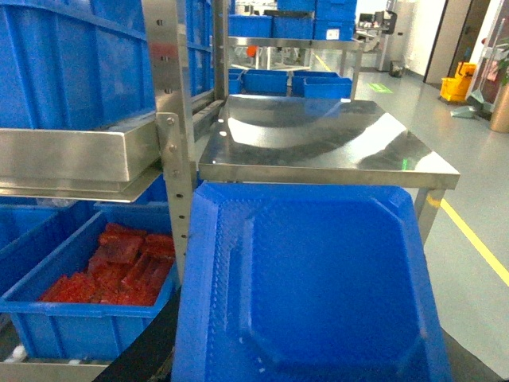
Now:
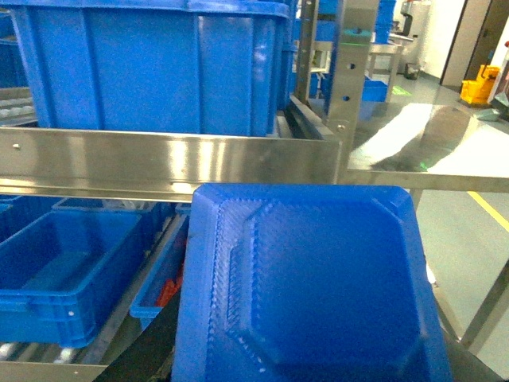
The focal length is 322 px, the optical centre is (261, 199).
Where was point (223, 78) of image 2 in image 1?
out of view
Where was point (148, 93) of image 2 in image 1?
out of view
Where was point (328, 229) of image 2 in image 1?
on the gripper
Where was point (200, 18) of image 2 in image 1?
out of view
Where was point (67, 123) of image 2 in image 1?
out of view
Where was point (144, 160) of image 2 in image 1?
out of view
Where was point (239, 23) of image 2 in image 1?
out of view
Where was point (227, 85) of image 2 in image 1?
[1, 77]
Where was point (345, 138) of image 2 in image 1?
[182, 132]
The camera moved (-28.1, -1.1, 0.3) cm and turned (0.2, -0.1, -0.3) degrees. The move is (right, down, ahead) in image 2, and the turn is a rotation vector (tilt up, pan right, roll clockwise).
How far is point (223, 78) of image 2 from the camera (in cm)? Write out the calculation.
Match in image 1: out of view, so can't triangulate
Estimated depth ≈ 39.5 cm
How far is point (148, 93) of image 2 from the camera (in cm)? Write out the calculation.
Match in image 1: out of view, so can't triangulate
Estimated depth ≈ 40.4 cm
